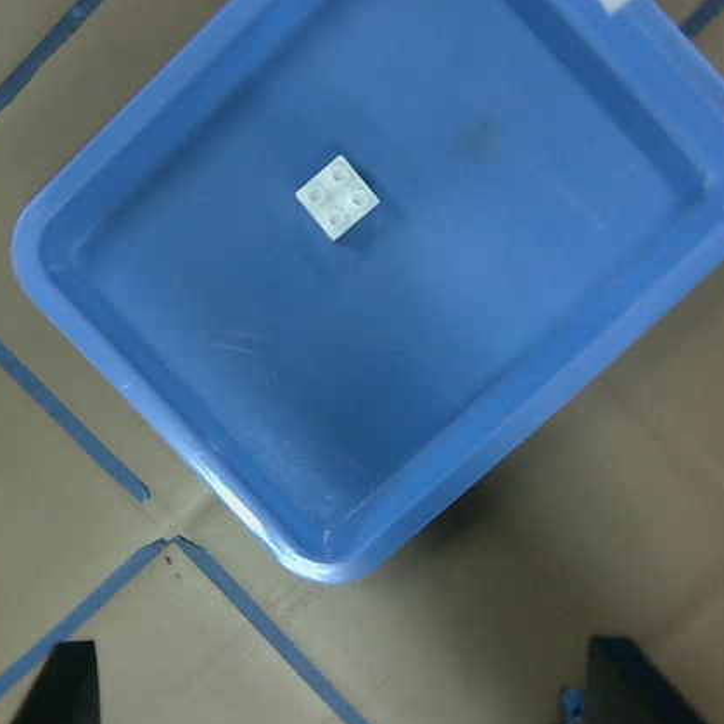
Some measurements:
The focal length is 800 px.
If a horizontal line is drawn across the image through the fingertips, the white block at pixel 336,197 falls above it.
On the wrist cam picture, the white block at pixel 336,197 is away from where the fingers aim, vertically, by 11.3 cm up.
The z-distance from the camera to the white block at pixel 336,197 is 42.0 cm.
